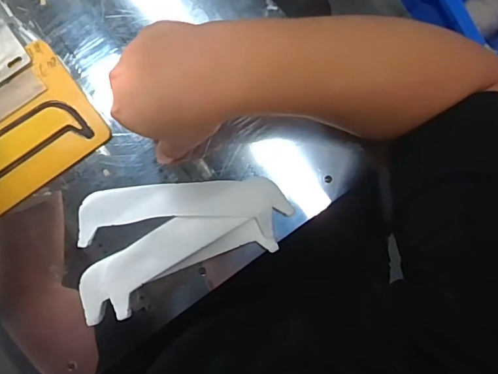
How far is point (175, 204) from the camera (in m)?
0.404
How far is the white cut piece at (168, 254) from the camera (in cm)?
40.6
